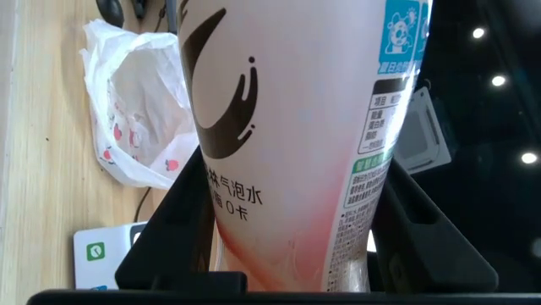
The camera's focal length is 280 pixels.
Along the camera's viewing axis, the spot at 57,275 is 30.2 cm out.
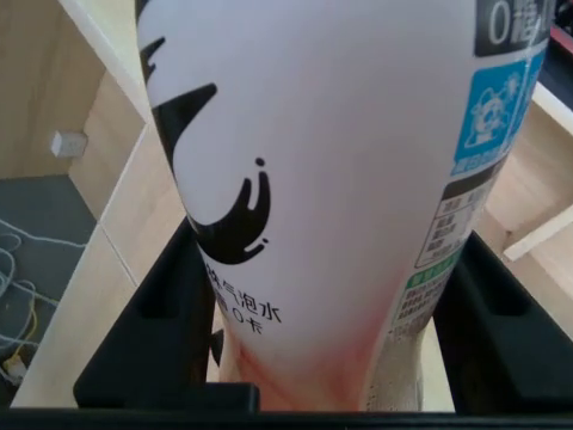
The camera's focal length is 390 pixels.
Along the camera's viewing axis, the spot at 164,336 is 7.6 cm out.
